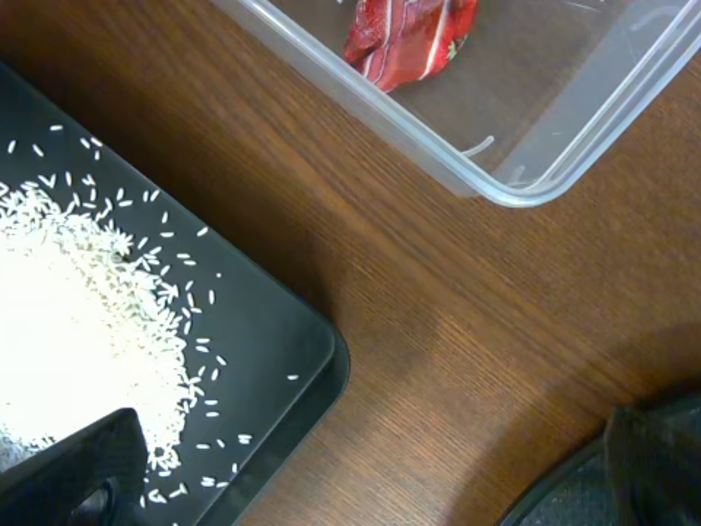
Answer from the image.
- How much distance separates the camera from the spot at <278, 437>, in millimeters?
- approx. 246 millimeters
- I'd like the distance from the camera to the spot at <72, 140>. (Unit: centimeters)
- approx. 24.5 centimeters
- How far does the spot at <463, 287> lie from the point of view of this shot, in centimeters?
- approx. 24.6 centimeters
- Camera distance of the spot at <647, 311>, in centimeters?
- approx. 24.2 centimeters
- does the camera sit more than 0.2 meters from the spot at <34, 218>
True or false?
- true
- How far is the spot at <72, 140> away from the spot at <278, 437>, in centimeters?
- approx. 18.2 centimeters
